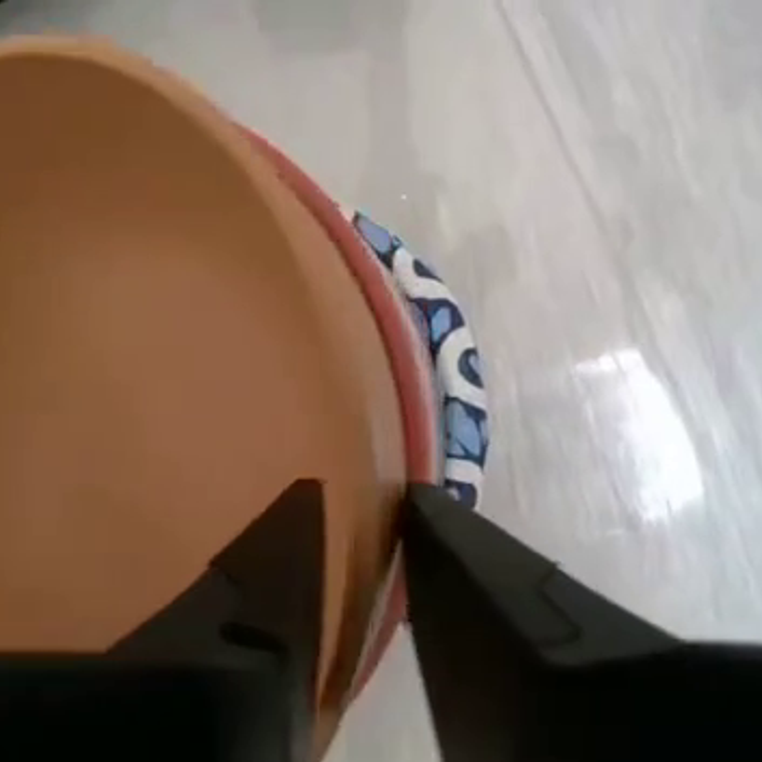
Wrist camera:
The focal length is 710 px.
Operator: What is the Euclidean distance from the gripper fingertips to the orange bowl at (26, 344) (metres)? Just the number.
Robot: 0.098
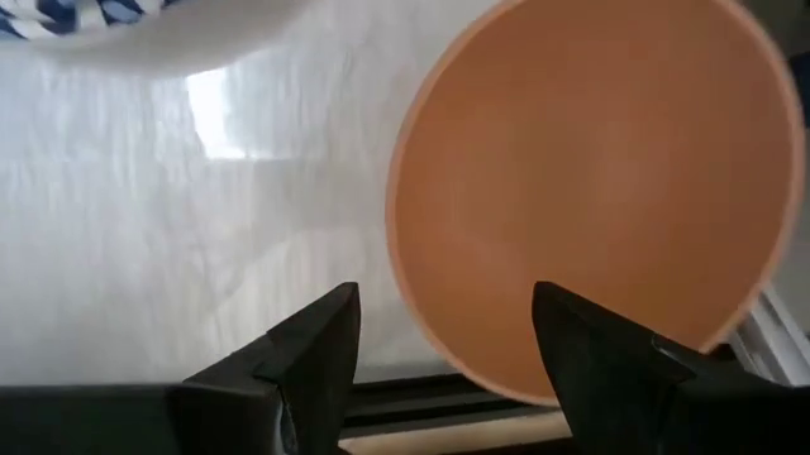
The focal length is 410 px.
Operator: What is the Euclidean distance from the gripper fingertips to the orange bowl at (595, 190) (metres)? Just the number.
Robot: 0.127
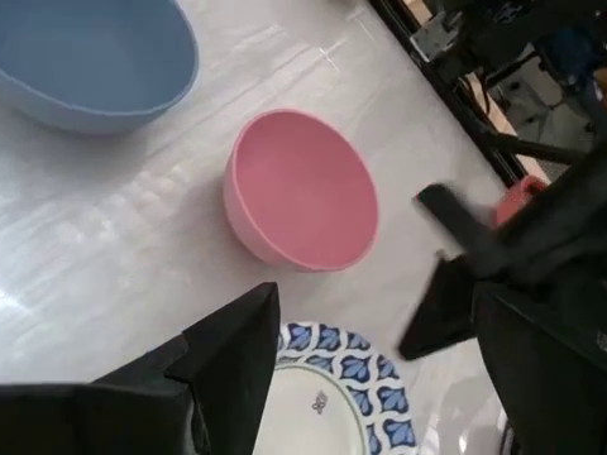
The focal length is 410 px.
Operator: What is the Euclidean distance from the gripper fingertips to the pink bowl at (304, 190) (metres)? Just the number.
Robot: 0.323
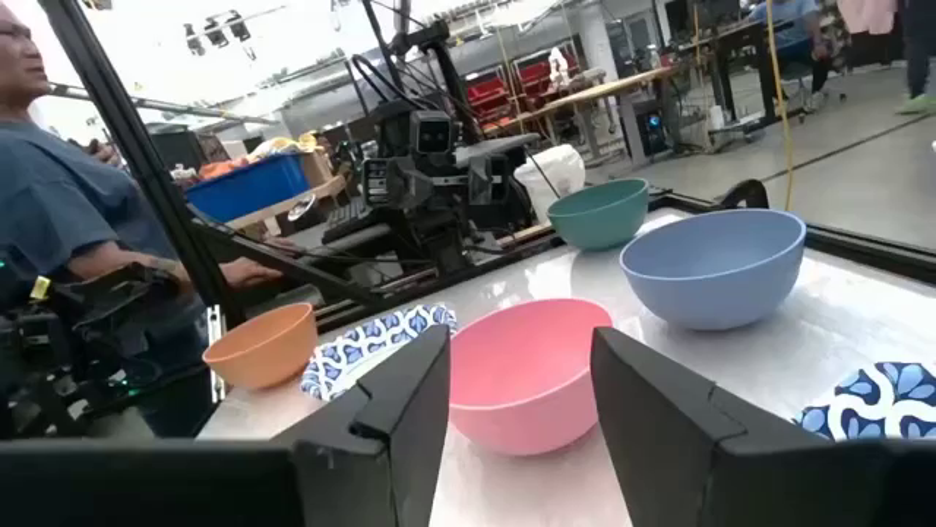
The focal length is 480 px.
Operator: What is the Euclidean distance from the gripper fingertips to the pink bowl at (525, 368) (metres)? Just the number.
Robot: 0.312
